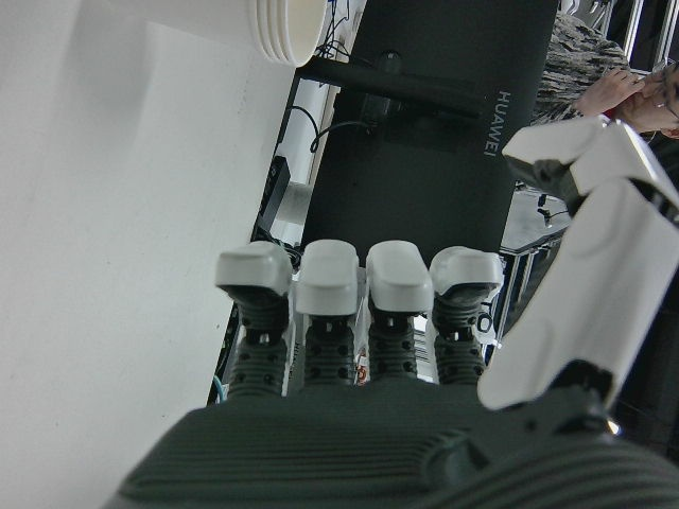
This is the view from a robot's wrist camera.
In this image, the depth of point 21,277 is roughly 292 millimetres.
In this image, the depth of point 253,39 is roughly 280 millimetres.
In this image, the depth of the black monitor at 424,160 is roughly 774 millimetres.
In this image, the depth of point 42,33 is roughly 265 millimetres.
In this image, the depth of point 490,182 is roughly 749 millimetres.
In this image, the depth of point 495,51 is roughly 764 millimetres.
